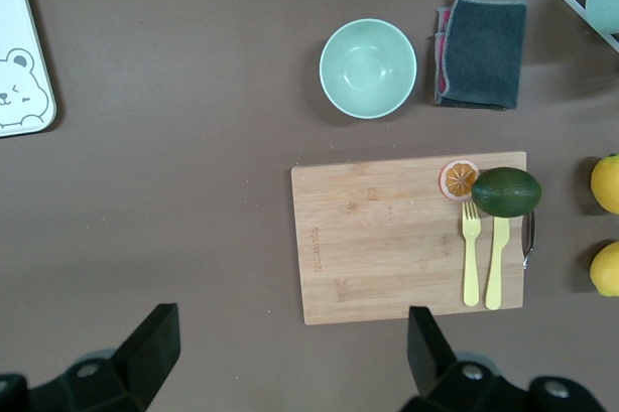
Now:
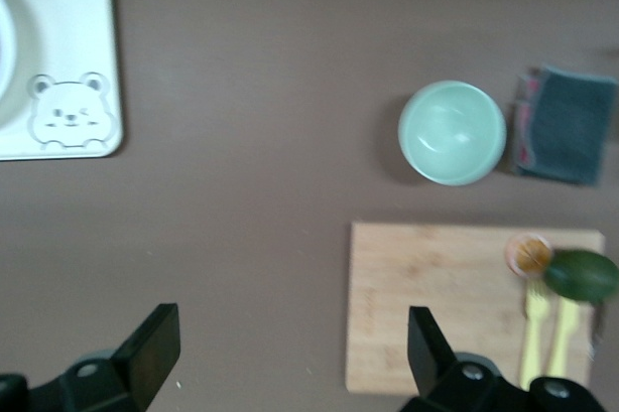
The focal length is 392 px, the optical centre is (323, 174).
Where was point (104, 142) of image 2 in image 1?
[40, 117]
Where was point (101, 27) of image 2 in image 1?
[16, 2]
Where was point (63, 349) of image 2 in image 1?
[35, 317]
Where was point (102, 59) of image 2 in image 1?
[23, 35]
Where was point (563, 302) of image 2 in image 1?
[495, 221]
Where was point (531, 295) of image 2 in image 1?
[465, 217]
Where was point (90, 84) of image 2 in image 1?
[16, 60]
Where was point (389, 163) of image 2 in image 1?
[318, 107]
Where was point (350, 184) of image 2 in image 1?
[283, 132]
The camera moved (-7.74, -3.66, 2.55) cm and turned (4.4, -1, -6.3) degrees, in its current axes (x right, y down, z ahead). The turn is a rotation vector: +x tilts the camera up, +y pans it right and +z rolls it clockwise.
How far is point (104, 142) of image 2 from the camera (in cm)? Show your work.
Same point in image 1: (40, 117)
Lens distortion: small
With the camera's turn undone = (40, 117) rotated by (-4.4, 1, 6.3) degrees = (59, 118)
Parallax in x = 59 - 104 = -45 px
Pixels from centre = 59 - 323 = -264 px
Depth = (focal length · move right - pixels from centre · move ahead) / parallax = (392 · (-7.74) - (-264) · 2.55) / (-45) = (-3034.08 - (-673.2)) / (-45) = -2360.88 / (-45) = 52.5 cm
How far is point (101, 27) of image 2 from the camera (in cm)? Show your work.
Same point in image 1: (16, 2)
Lens distortion: small
With the camera's turn undone = (16, 2) rotated by (-4.4, 1, 6.3) degrees = (55, 8)
Parallax in x = 55 - 101 = -46 px
Pixels from centre = 55 - 323 = -268 px
Depth = (focal length · move right - pixels from centre · move ahead) / parallax = (392 · (-7.74) - (-268) · 2.55) / (-46) = (-3034.08 - (-683.4)) / (-46) = -2350.68 / (-46) = 51.1 cm
